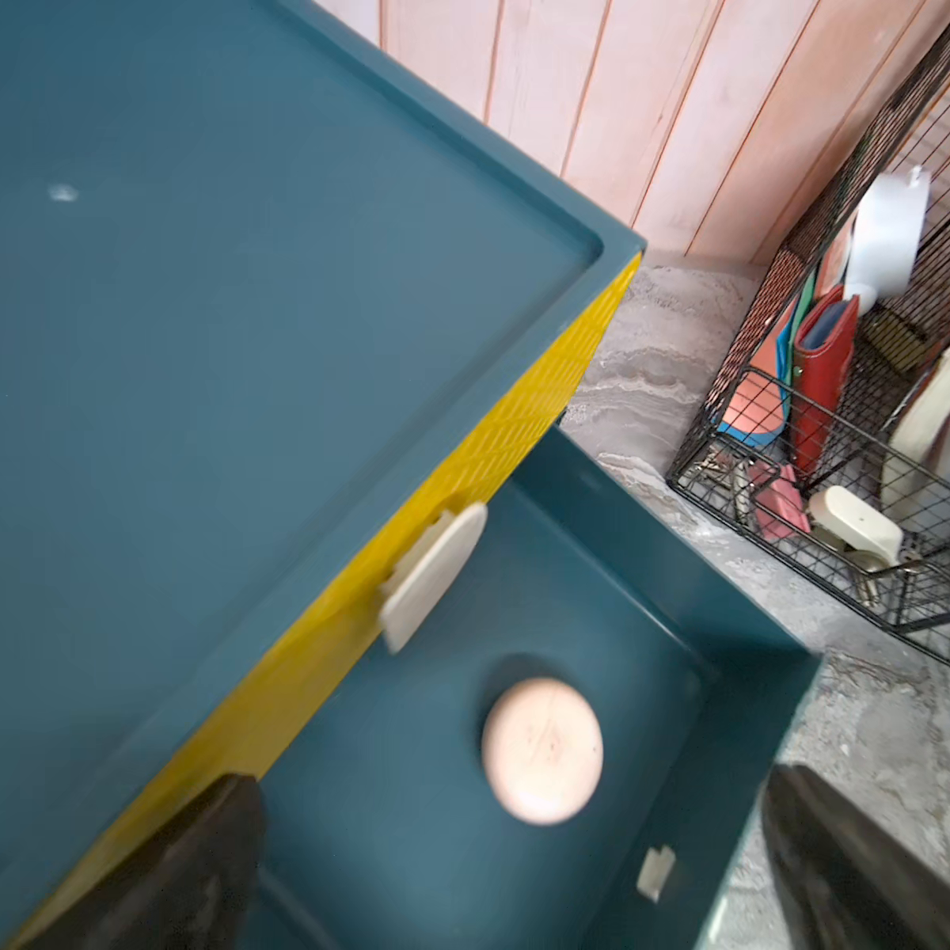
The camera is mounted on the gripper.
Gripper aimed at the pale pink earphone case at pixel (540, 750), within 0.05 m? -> No.
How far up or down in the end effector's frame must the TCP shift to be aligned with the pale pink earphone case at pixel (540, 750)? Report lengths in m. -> 0.088 down
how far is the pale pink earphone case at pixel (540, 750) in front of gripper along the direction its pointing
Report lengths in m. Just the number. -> 0.077
